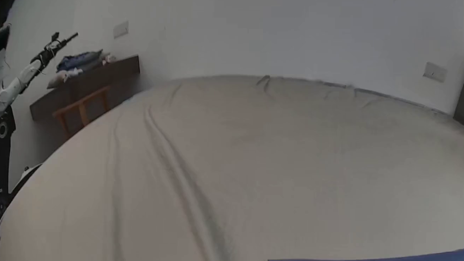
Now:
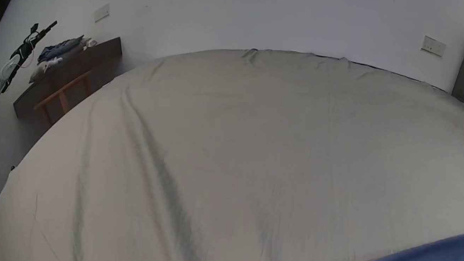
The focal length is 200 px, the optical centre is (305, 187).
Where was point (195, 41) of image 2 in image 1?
[211, 65]
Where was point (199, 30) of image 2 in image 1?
[214, 55]
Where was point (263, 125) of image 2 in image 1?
[281, 155]
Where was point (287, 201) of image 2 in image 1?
[305, 222]
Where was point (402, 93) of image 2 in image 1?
[404, 120]
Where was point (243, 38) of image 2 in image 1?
[256, 64]
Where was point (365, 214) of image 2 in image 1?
[368, 233]
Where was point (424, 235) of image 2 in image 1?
[418, 250]
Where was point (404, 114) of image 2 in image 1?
[405, 142]
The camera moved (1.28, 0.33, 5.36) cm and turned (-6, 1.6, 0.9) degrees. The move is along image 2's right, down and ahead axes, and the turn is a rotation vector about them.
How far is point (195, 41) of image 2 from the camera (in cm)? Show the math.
Same point in image 1: (211, 65)
Lens distortion: too large to triangulate
Depth ≈ 83.6 cm
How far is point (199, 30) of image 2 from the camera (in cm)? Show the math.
Same point in image 1: (214, 55)
Lens distortion: too large to triangulate
Depth ≈ 79.4 cm
